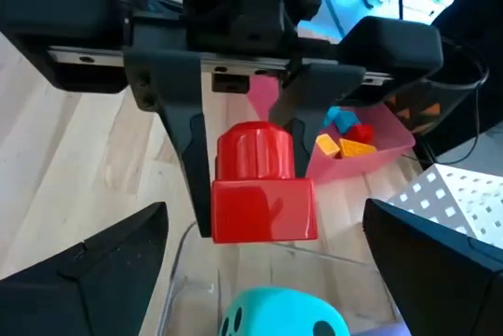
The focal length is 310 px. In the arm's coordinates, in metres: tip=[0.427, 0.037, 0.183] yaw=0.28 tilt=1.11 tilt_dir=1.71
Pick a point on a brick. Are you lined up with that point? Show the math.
Brick: pixel (261, 187)
Spot straight below the gripper: (274, 218)
Offset right in the image ≈ -0.011 m
Offset up in the image ≈ -0.002 m
Image right, in the arm's axes = (cos(yaw), sin(yaw)) = (cos(0.28), sin(0.28)) = (0.961, 0.276)
Image up, in the arm's axes = (-sin(yaw), cos(yaw)) = (-0.276, 0.961)
Move = offset right * image right + offset up * image up = -0.011 * (0.961, 0.276) + (-0.002) * (-0.276, 0.961) = (-0.010, -0.005) m
Goal = tip + move = (0.427, 0.037) + (-0.010, -0.005) = (0.417, 0.032) m
Distance to move = sqrt((-0.010)^2 + (-0.005)^2) = 0.011 m
Lined up (within 0.02 m)? 0.011 < 0.02, so yes
